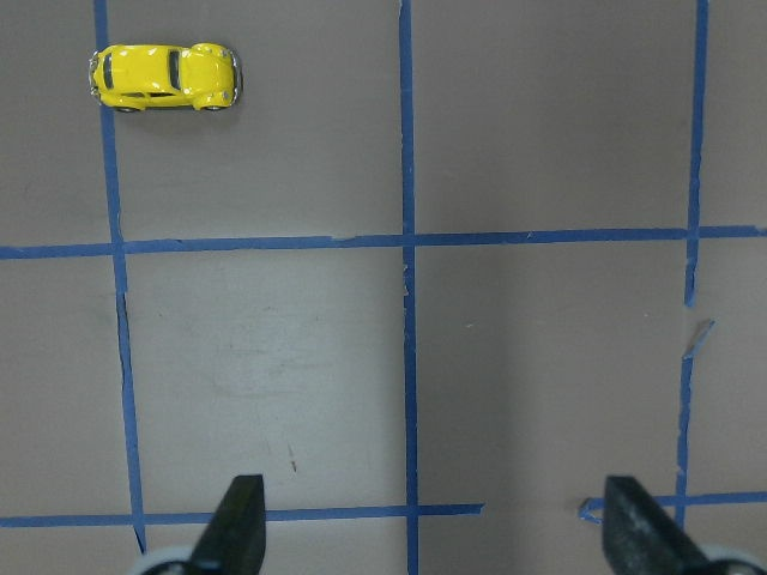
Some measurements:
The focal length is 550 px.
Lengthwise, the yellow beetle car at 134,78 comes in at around 4.4 in.
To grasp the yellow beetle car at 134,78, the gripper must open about 1.7 in.
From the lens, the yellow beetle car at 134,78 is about 16.4 in away.
